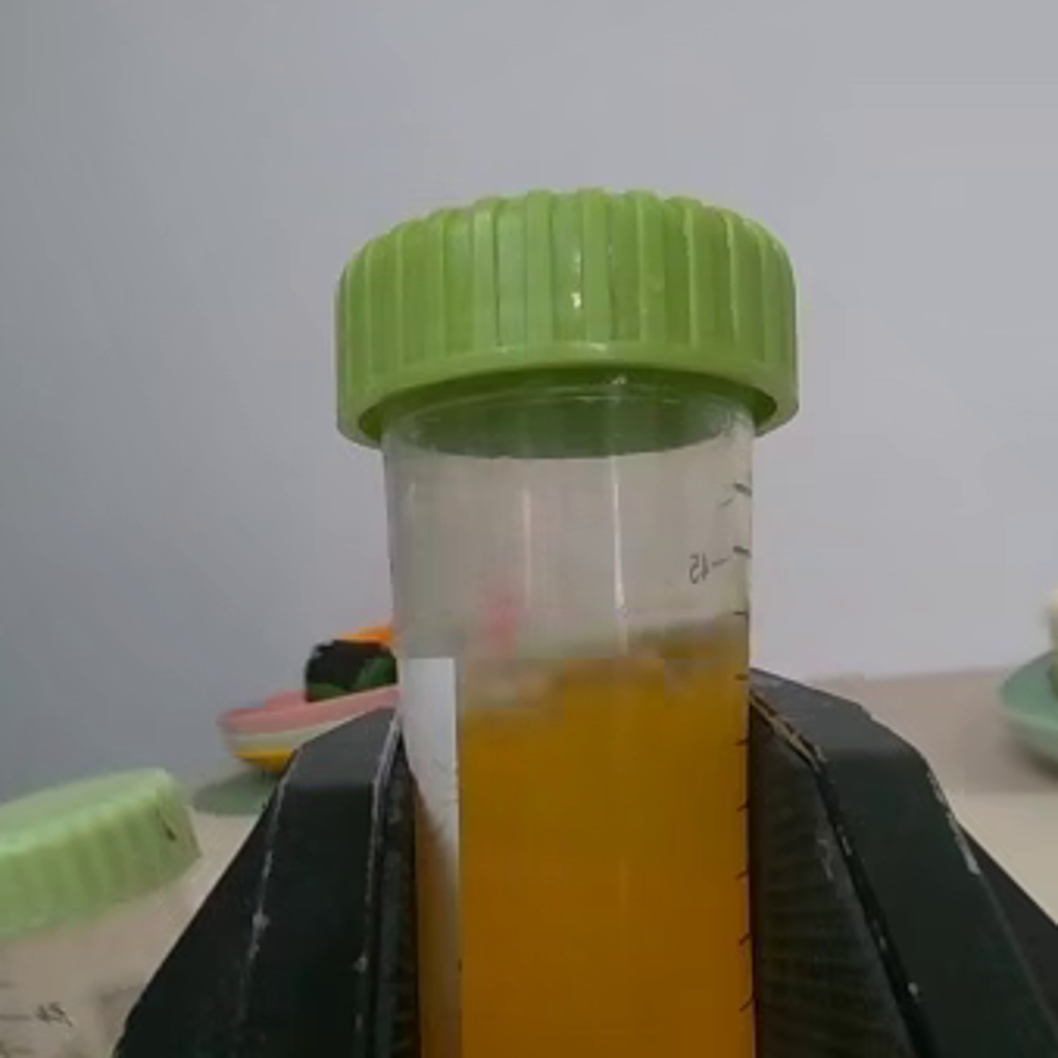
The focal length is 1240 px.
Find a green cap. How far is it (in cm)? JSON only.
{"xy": [532, 282], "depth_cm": 7.3}
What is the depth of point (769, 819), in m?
0.08
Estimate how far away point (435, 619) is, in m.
0.08
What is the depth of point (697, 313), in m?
0.08
